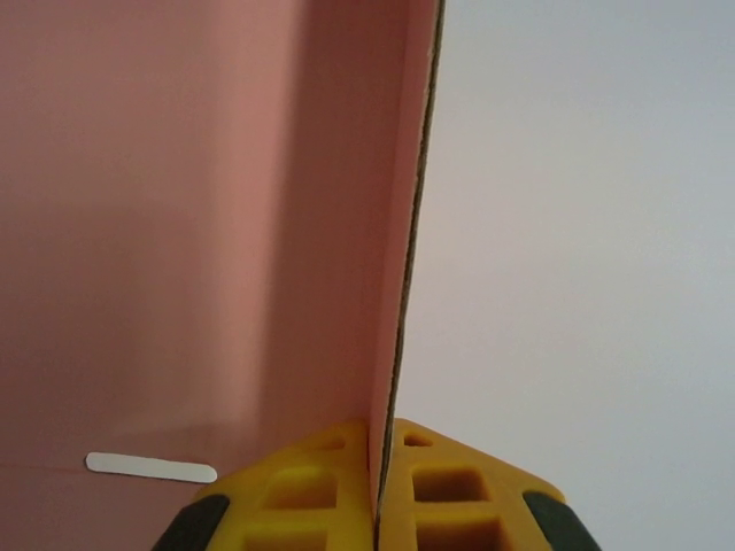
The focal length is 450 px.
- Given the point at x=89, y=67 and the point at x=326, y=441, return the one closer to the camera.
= point at x=326, y=441
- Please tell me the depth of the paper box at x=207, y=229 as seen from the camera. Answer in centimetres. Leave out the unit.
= 12.0
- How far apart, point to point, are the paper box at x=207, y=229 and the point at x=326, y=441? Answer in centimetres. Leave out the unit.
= 6.8
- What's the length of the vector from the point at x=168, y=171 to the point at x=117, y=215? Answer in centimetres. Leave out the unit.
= 1.8
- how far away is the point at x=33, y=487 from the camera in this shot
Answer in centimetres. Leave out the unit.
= 12.7
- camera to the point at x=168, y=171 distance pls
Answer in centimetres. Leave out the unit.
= 11.8
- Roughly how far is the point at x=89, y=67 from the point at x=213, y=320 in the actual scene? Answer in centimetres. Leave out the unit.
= 7.2
